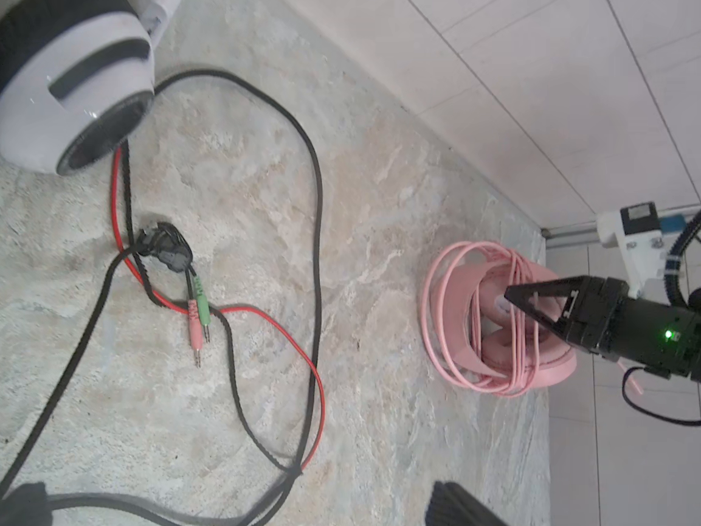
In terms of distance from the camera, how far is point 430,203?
1.899 feet

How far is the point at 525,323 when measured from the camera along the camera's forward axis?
23.29 inches

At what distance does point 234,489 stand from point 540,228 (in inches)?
31.89

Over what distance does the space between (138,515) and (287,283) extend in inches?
8.02

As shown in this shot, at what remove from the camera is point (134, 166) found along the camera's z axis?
0.261 meters

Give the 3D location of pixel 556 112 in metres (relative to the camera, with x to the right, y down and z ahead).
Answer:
(0.247, -0.178, 0.613)

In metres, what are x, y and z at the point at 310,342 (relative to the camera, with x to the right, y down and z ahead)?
(-0.040, 0.070, 0.381)

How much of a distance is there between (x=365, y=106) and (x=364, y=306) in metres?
0.214

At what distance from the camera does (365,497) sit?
41.8cm

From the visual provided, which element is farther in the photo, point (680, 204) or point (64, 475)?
point (680, 204)

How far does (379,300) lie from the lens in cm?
46.9

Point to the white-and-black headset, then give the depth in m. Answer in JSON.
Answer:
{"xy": [79, 90], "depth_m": 0.159}

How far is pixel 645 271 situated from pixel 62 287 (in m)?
0.529

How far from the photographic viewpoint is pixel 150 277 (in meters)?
0.262

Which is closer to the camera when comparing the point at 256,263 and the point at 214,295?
the point at 214,295

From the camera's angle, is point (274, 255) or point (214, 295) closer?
point (214, 295)

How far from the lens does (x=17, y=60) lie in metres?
0.141

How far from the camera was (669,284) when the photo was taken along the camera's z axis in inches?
19.30
